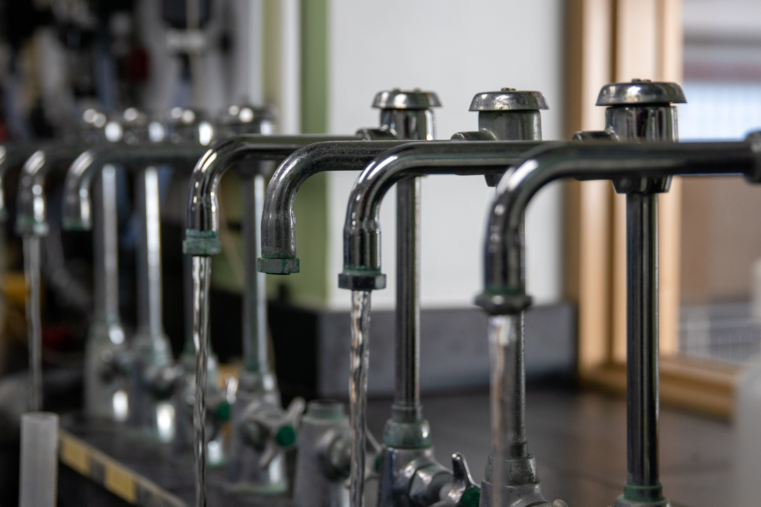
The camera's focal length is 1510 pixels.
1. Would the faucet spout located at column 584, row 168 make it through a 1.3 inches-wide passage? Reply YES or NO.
YES
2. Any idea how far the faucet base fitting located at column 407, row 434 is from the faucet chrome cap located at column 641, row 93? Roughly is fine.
11 inches or so.
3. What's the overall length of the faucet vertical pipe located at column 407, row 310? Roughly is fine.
9 inches, roughly.
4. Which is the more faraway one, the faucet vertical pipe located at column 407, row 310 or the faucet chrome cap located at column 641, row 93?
The faucet vertical pipe, I'd say.
